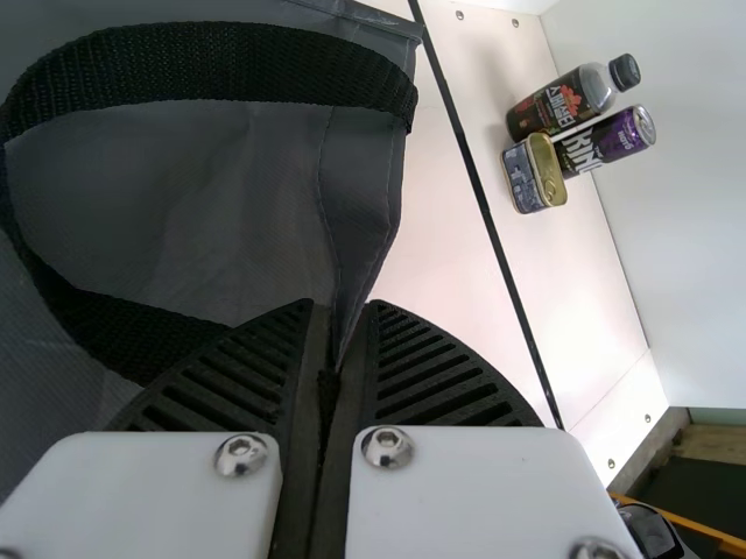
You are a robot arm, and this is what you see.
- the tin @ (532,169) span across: 7 cm
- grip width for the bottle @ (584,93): 6 cm
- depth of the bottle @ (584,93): 54 cm
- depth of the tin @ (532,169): 58 cm
